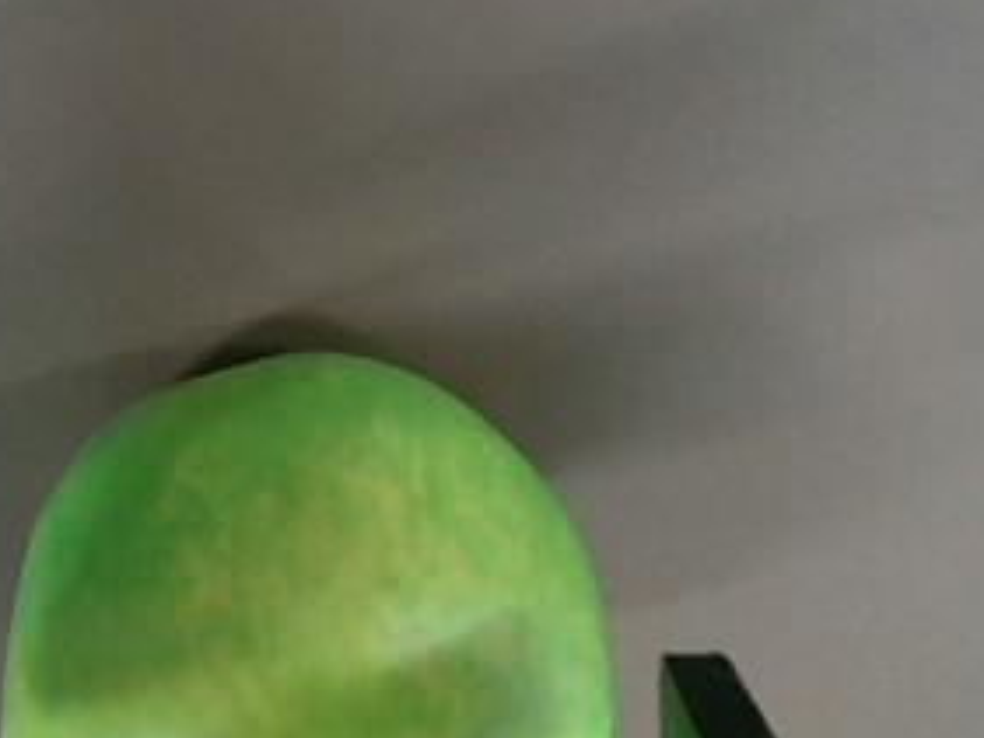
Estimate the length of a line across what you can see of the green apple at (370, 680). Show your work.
Actual size ≈ 7.9 cm
Endpoints: (16, 621), (610, 720)
Size in pixels = √((610 − 16)² + (720 − 621)²) = 602 px
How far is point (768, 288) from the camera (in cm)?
20.8
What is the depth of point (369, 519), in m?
0.168
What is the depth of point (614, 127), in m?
0.191
